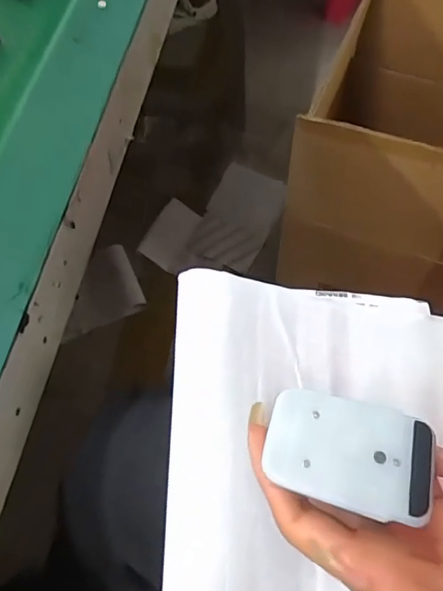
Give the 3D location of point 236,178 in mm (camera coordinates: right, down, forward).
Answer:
(38, -299, 1192)

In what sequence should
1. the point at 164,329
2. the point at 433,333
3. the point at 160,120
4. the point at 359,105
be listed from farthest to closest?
the point at 160,120, the point at 164,329, the point at 359,105, the point at 433,333

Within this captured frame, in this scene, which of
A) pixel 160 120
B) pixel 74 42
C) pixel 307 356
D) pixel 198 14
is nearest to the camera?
pixel 307 356

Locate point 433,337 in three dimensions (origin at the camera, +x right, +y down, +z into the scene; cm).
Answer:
(13.8, 2.8, 29.7)

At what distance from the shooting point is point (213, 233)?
116.4 cm

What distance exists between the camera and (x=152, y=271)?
1085 mm

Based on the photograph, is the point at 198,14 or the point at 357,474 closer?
the point at 357,474

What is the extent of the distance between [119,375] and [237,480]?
33.10 inches

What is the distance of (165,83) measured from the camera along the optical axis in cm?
128.5

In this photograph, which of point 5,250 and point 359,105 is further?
point 359,105

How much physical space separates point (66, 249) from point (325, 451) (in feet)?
0.620

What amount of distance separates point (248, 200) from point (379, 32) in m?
0.528

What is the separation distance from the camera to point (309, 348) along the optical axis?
0.268m

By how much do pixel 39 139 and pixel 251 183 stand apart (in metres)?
0.928

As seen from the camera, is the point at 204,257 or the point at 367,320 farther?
the point at 204,257

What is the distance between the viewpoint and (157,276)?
1084 millimetres

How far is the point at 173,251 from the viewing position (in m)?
1.124

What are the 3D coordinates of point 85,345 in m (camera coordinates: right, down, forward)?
(-0.289, 0.106, 1.024)

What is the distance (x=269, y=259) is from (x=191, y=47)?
61.5 centimetres

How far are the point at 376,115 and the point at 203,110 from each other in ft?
1.984

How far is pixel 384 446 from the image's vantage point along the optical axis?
0.634ft

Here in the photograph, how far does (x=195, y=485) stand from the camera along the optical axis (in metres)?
0.220

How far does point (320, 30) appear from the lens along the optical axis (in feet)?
4.436
